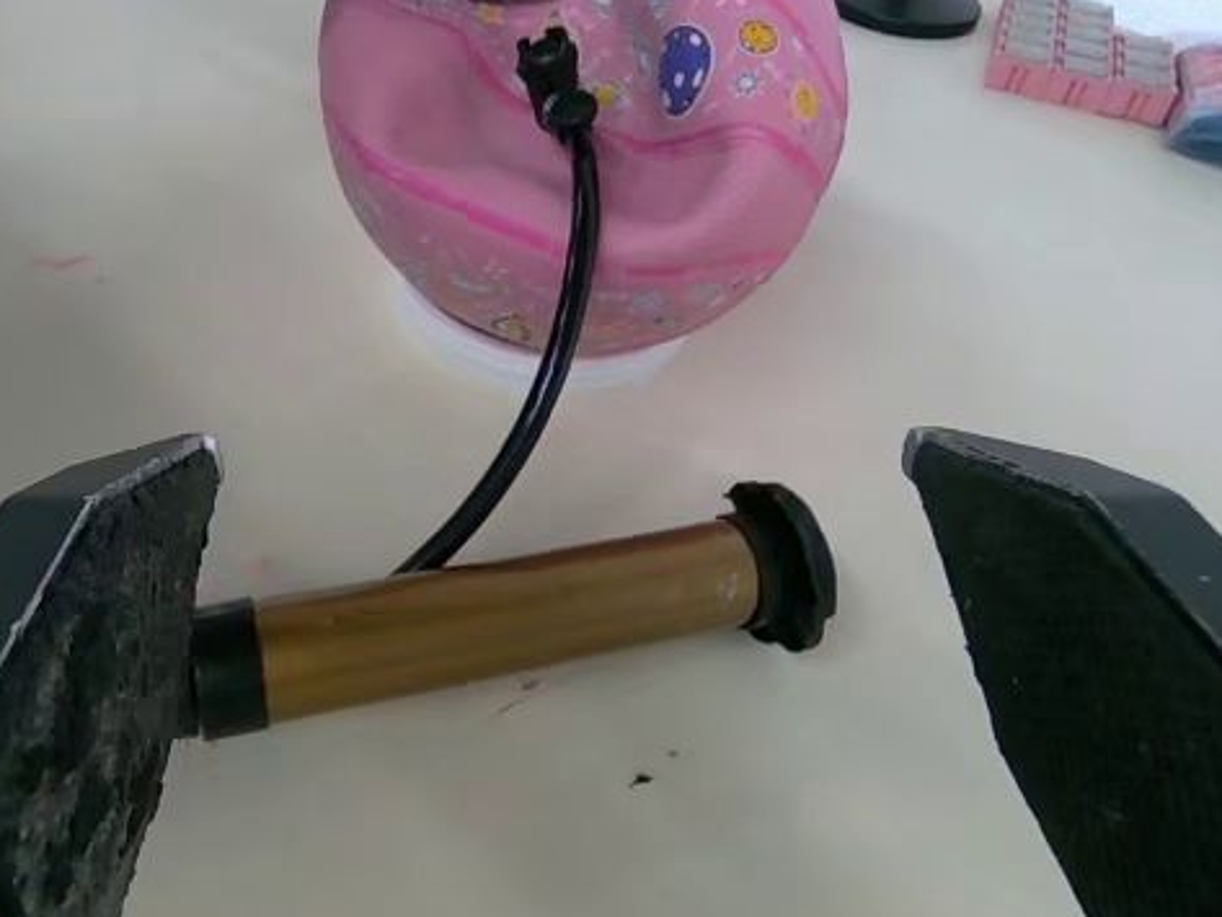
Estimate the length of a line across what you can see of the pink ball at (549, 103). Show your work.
True size ≈ 16.0 cm
Edges: (334, 155), (837, 34)
Size in the image = √((837 - 334)² + (155 - 34)²) = 517 px
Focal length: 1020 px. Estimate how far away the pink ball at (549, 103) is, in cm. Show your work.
Depth = focal length · true size / size in the image = 1020 · 16.0 / 517 = 31.6 cm
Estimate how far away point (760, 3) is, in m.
0.296
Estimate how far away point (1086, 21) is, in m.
0.597
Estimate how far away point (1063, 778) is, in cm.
7.7
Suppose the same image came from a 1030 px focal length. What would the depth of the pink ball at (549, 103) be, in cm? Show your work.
Depth = focal length · true size / size in the image = 1030 · 16.0 / 517 = 31.9 cm
